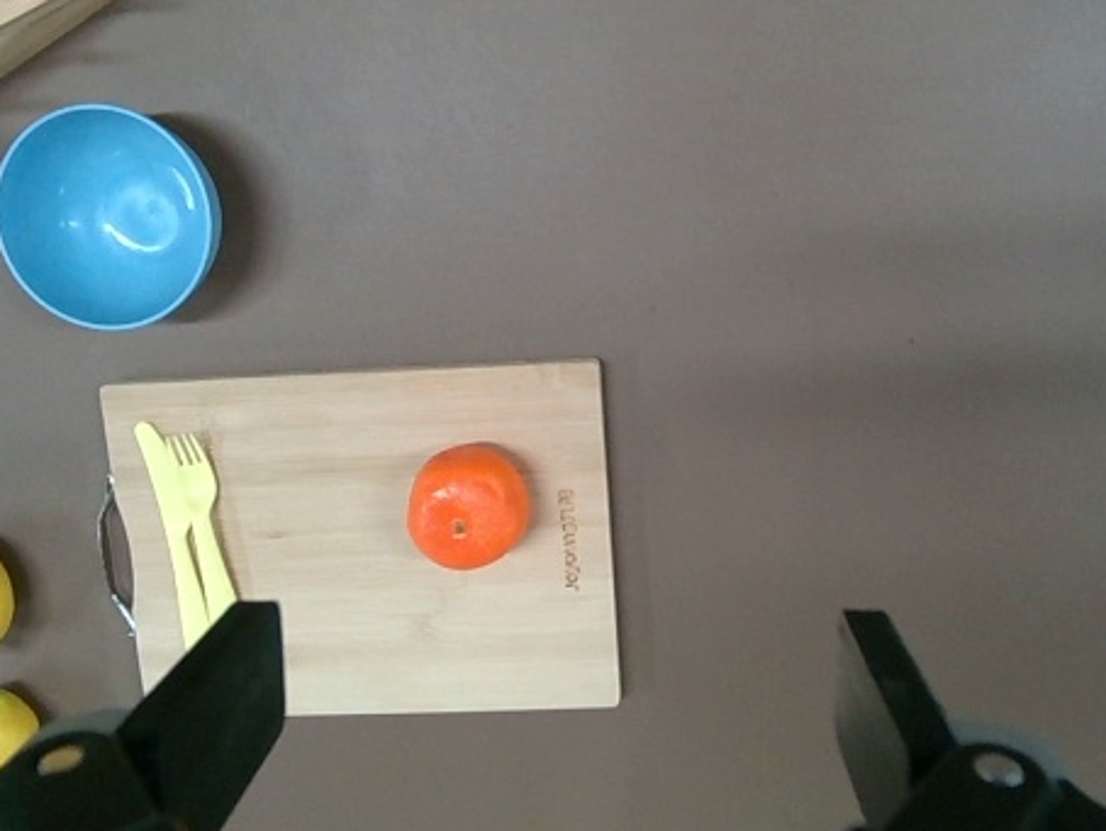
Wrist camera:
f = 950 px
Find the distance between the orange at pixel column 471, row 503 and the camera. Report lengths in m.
roughly 0.560m
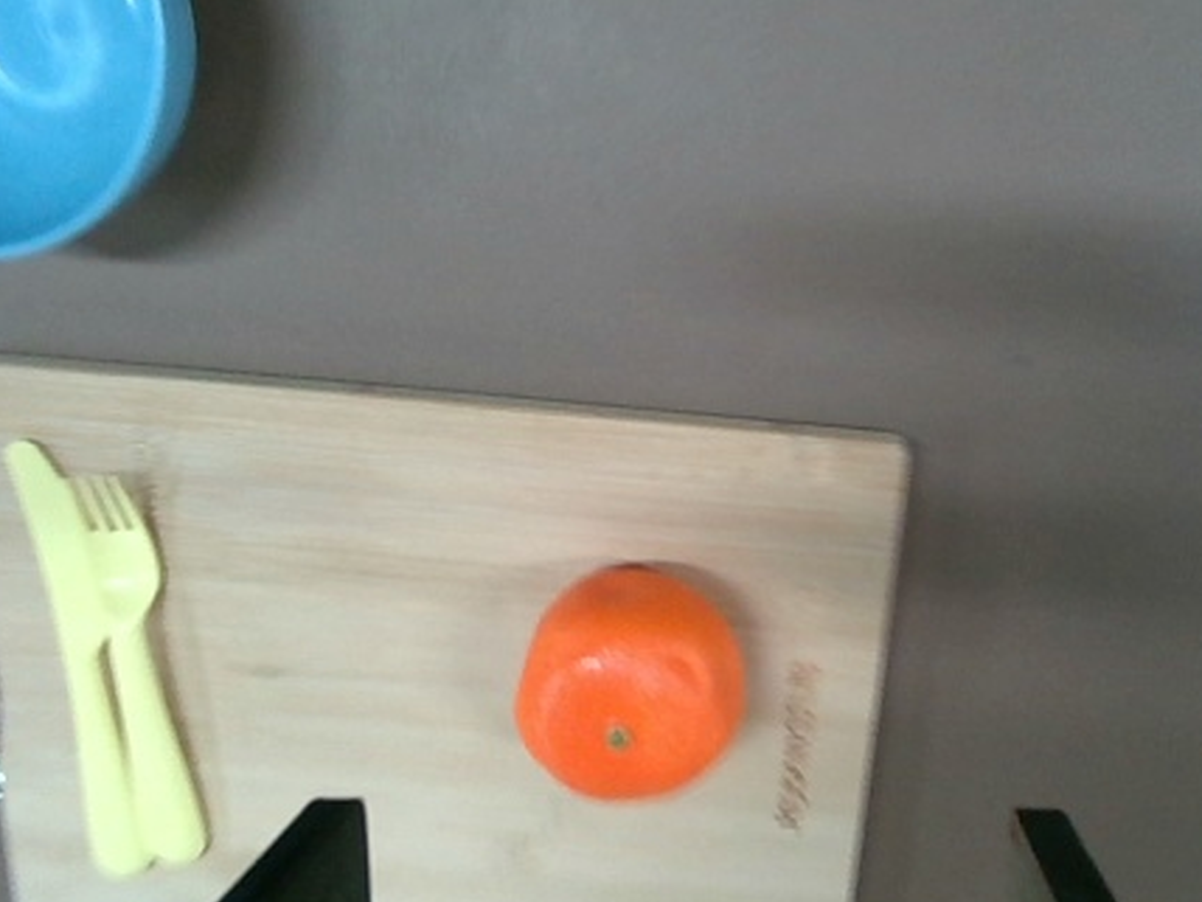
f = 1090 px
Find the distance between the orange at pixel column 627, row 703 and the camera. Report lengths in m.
roughly 0.334m
